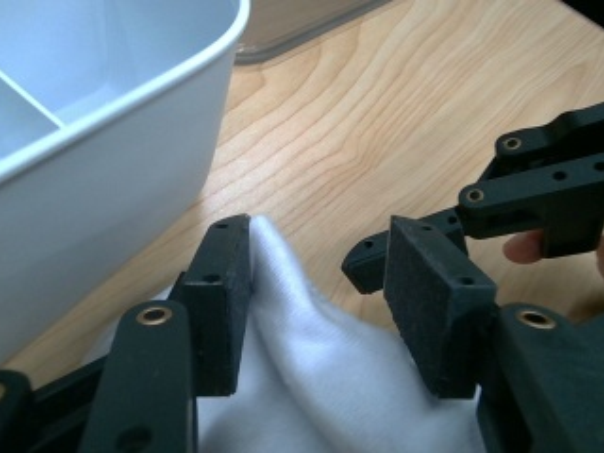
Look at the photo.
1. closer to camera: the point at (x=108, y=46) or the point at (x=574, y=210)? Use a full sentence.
The point at (x=108, y=46) and the point at (x=574, y=210) differ in depth, and the closer of them is the point at (x=574, y=210).
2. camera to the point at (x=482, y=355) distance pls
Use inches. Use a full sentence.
The camera depth at the point at (x=482, y=355) is 3.1 in.
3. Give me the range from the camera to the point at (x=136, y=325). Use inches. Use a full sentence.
From the look of it, the point at (x=136, y=325) is 2.7 in from the camera.
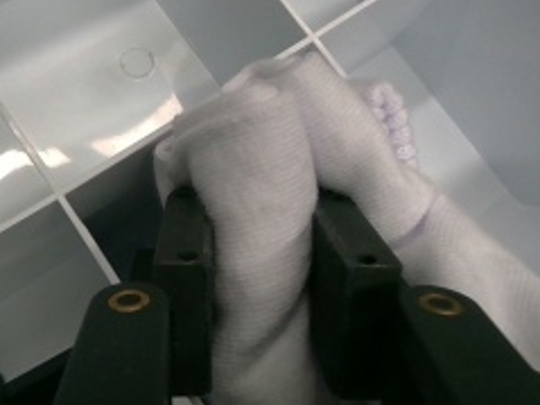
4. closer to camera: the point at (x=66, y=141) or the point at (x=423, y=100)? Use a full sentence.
The point at (x=66, y=141) and the point at (x=423, y=100) differ in depth, and the closer of them is the point at (x=66, y=141).
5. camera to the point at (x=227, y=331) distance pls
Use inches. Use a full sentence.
The camera depth at the point at (x=227, y=331) is 3.6 in.
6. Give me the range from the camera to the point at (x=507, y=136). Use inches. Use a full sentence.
From the look of it, the point at (x=507, y=136) is 11.1 in from the camera.
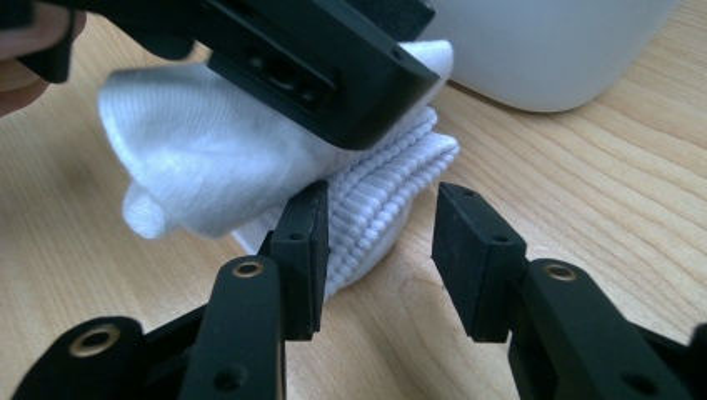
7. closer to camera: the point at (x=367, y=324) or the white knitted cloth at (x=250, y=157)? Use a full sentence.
The point at (x=367, y=324) and the white knitted cloth at (x=250, y=157) differ in depth, and the closer of them is the white knitted cloth at (x=250, y=157).
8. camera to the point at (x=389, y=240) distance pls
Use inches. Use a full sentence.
The camera depth at the point at (x=389, y=240) is 4.3 in.
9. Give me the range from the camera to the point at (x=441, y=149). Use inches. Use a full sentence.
From the look of it, the point at (x=441, y=149) is 4.6 in from the camera.
